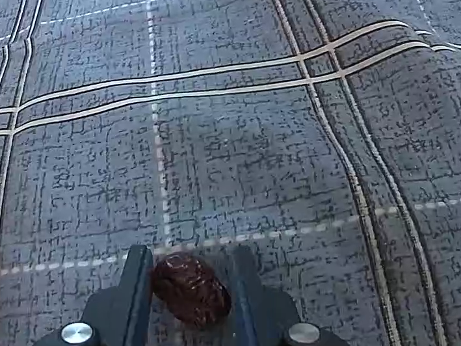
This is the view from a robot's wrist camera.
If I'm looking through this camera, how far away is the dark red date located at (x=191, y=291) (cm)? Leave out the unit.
11

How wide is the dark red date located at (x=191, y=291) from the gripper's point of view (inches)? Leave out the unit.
1

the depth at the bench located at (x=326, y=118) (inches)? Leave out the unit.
6

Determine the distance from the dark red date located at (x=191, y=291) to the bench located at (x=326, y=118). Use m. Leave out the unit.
0.09

